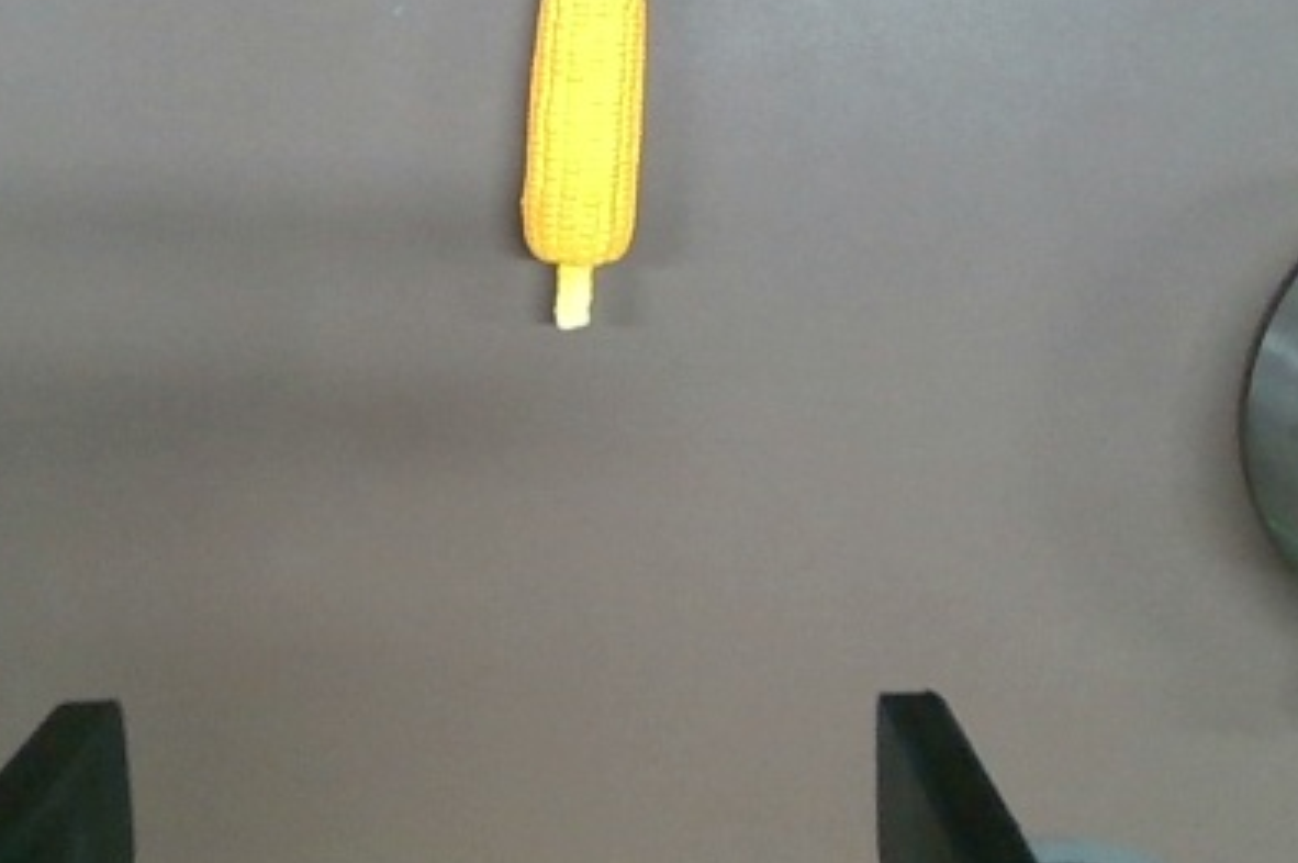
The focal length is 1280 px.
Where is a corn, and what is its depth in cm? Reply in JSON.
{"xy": [594, 4], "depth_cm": 53.2}
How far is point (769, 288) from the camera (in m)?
0.59
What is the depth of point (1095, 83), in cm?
56.8
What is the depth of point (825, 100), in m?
0.57
